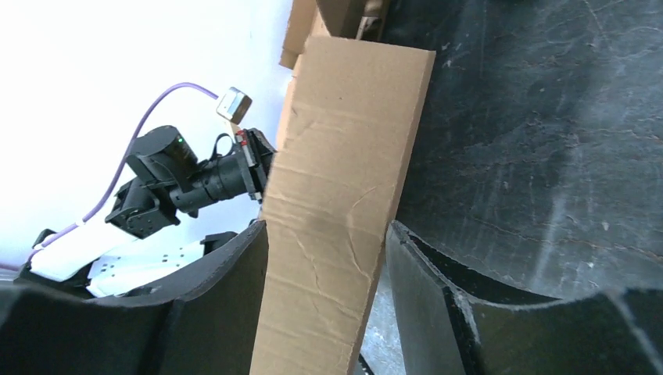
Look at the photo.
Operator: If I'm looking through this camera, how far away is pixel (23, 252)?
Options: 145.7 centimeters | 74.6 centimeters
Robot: 74.6 centimeters
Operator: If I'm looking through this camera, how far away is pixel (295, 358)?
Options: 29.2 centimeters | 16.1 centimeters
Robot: 16.1 centimeters
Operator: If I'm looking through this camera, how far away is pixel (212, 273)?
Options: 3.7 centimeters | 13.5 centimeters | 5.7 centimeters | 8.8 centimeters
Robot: 8.8 centimeters
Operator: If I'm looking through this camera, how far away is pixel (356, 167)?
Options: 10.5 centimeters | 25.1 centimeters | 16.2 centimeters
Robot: 16.2 centimeters
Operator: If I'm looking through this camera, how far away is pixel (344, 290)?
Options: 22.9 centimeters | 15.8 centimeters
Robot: 15.8 centimeters
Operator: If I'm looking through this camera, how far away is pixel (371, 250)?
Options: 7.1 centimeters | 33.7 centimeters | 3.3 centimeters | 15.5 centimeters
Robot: 15.5 centimeters
